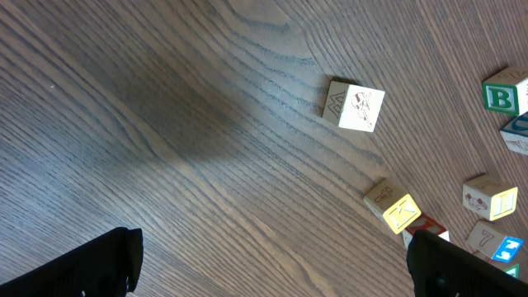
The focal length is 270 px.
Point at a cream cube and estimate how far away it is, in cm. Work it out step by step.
Position in the image: (352, 106)
Endpoints: (326, 101), (378, 112)
Apparent size = sqrt((378 - 326)**2 + (112 - 101)**2) = 53 px
Physical size ~ 3.9 cm
Distance = focal length * physical size / apparent size = 270 * 3.9 / 53 = 19.9 cm
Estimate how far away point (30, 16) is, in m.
0.16
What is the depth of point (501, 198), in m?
0.25
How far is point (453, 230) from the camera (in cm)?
30.0
